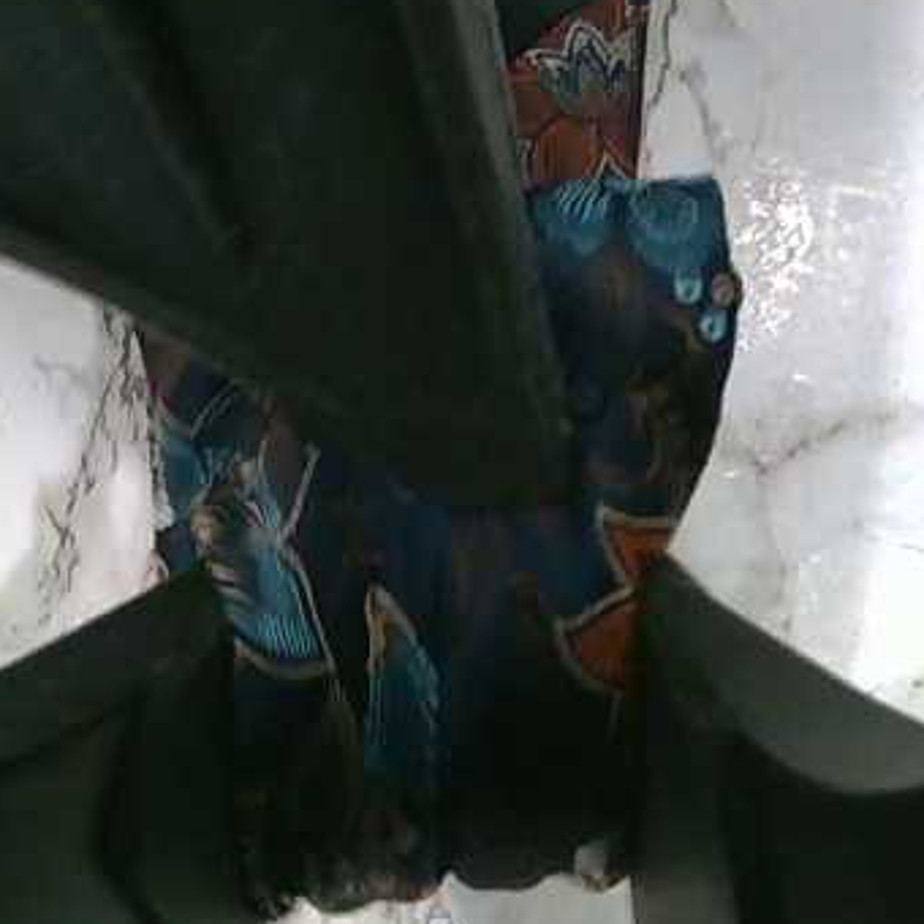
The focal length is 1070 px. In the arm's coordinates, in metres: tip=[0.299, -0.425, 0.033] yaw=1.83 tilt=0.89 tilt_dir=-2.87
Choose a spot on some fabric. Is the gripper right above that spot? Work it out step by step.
Fabric: pixel (436, 661)
Spot straight below the gripper: (456, 543)
Gap right in the picture ≈ 0.001 m
Gap up in the picture ≈ -0.005 m
Picture right, in the arm's axes = (cos(yaw), sin(yaw)) = (cos(1.83), sin(1.83)) = (-0.256, 0.967)
Picture up, in the arm's axes = (-sin(yaw), cos(yaw)) = (-0.967, -0.256)
Move = gap right × picture right + gap up × picture up = 0.001 × (-0.256, 0.967) + (-0.005) × (-0.967, -0.256) = (0.005, 0.002) m
New position = tip + move = (0.299, -0.425) + (0.005, 0.002) = (0.304, -0.423) m
Length of the move = √(0.005² + 0.002²) = 0.005 m
Lined up (within 0.02 m)? 0.005 < 0.02, so yes
